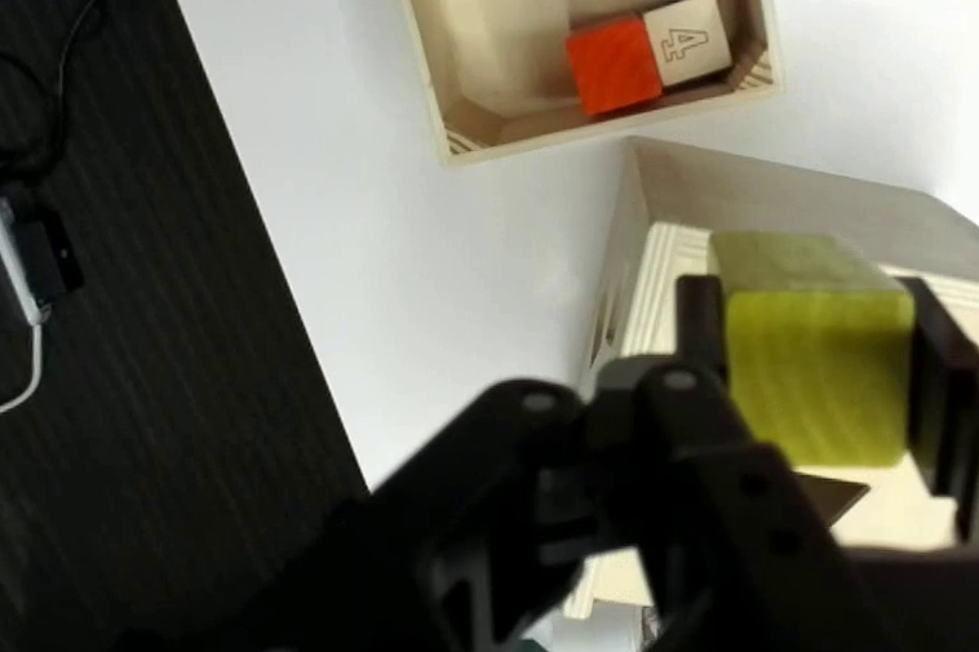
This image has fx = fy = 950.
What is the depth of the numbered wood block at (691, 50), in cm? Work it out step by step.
Actual size ≈ 3.1 cm
Endpoints: (677, 2), (700, 77)
Size in the image = √((700 - 677)² + (77 - 2)²) = 78 px
Depth = focal length · actual size / size in the image = 950 · 3.1 / 78 = 37.8 cm
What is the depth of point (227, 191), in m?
1.202
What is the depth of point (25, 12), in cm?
112.8
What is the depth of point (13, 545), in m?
1.343
